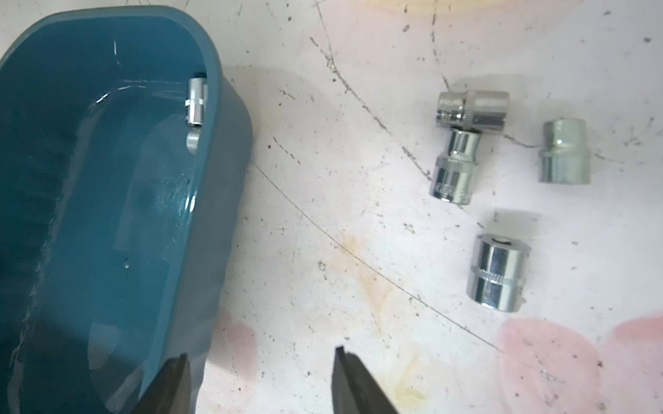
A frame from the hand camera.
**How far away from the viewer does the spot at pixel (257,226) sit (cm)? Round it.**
~21 centimetres

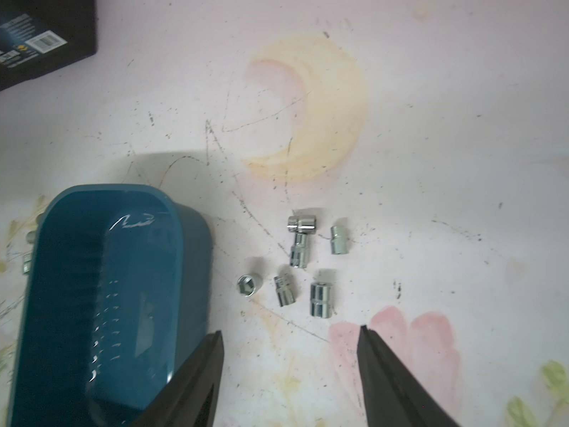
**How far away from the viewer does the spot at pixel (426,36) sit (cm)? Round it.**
~22 centimetres

